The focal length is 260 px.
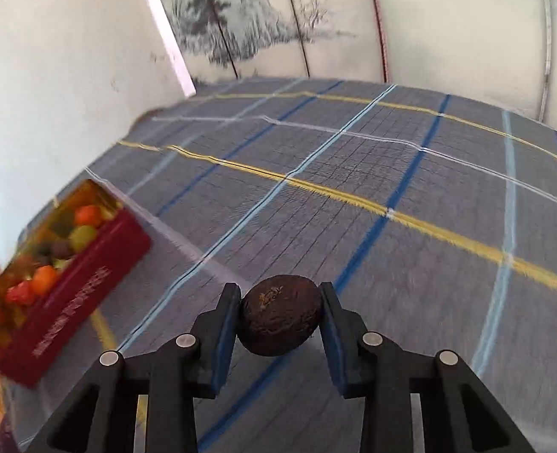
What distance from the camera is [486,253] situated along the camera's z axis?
0.469 ft

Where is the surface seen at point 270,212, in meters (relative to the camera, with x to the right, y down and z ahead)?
(-0.007, -0.012, 0.225)

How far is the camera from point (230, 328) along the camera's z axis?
0.286 ft

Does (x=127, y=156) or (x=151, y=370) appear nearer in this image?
(x=151, y=370)

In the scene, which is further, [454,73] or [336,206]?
[454,73]

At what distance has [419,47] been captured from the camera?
0.52m

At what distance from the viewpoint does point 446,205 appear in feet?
0.60

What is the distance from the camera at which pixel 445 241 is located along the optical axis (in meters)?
0.16

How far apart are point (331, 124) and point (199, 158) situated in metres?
0.18

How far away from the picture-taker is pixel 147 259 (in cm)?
22.2

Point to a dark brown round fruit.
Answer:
[280, 315]

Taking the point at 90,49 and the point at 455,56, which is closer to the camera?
the point at 455,56

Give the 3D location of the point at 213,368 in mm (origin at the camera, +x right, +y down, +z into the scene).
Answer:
(-18, 41, 65)

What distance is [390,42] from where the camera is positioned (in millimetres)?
568

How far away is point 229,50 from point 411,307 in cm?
151.3

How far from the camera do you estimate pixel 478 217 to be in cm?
16.5

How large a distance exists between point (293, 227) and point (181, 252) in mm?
100

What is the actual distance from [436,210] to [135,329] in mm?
254
